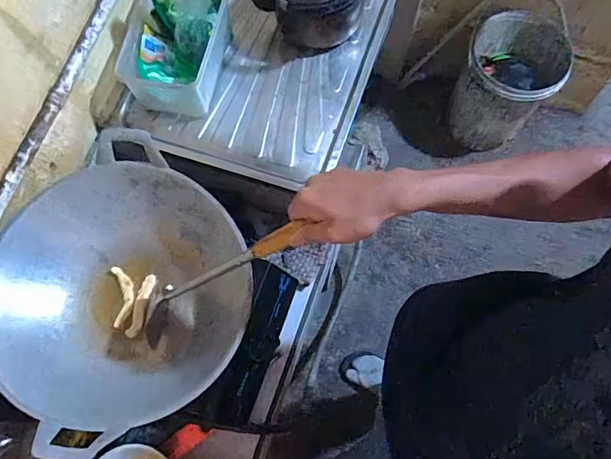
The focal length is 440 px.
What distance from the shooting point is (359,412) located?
1.317m

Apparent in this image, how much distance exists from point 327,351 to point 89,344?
32.48 inches

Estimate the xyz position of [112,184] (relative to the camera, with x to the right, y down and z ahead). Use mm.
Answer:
(-308, -70, 711)

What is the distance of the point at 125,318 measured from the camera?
70.3cm

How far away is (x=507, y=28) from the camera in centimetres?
143.8

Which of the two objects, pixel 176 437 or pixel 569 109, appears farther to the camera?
pixel 569 109

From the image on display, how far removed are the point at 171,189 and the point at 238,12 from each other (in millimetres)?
393

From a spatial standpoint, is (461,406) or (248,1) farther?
(248,1)

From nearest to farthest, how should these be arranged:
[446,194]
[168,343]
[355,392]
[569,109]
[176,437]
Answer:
[446,194] → [168,343] → [176,437] → [355,392] → [569,109]

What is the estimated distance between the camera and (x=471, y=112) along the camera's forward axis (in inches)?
60.33

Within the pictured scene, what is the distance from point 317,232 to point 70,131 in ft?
1.774

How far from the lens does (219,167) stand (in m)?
0.788

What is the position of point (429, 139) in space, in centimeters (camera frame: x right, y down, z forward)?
(45.9, -33.0, 162.8)

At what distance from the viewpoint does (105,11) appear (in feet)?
2.419

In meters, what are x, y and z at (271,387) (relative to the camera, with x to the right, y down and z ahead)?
(-0.064, 0.298, 0.814)

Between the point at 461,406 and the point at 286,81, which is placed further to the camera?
the point at 286,81

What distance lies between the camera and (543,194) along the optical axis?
1.475 feet

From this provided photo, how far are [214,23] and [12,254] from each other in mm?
537

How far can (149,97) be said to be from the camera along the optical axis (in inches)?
30.97

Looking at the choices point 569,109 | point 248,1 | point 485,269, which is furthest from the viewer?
point 569,109

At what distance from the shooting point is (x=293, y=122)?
814 millimetres

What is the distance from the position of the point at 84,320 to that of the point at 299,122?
50.1cm

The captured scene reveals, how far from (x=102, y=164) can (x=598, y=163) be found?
66.4 cm
